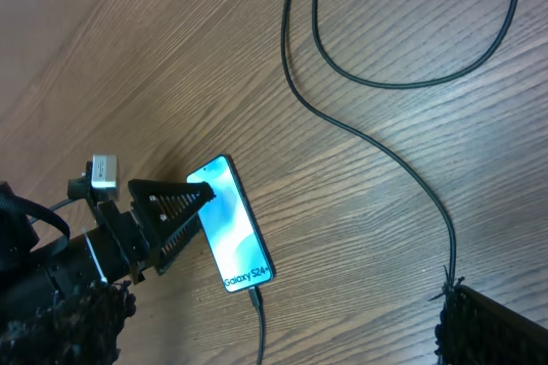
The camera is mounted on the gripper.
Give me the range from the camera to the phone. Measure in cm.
40.0 cm.

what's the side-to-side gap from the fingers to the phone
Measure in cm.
6.6 cm left.

